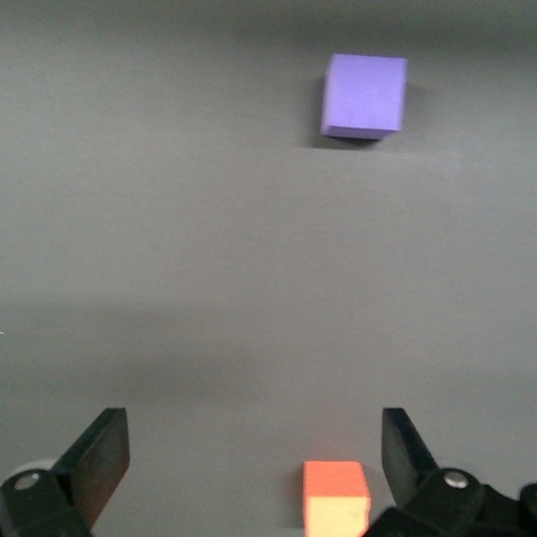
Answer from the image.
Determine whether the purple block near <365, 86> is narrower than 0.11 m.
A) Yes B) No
A)
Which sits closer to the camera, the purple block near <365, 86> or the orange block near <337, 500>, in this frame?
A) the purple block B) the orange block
A)
